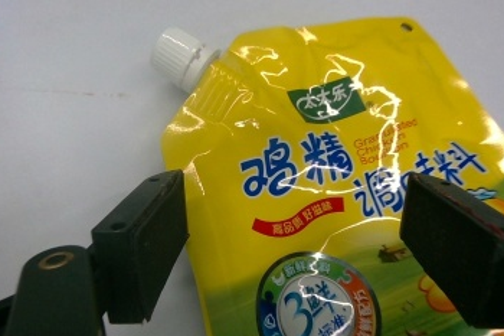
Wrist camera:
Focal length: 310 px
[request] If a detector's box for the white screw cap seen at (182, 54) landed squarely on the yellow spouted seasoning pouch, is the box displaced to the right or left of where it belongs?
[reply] Right.
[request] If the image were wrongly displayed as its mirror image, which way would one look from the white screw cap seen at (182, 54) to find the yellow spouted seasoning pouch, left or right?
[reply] Left.
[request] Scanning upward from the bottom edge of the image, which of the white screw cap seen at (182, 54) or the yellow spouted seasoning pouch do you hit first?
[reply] The yellow spouted seasoning pouch.
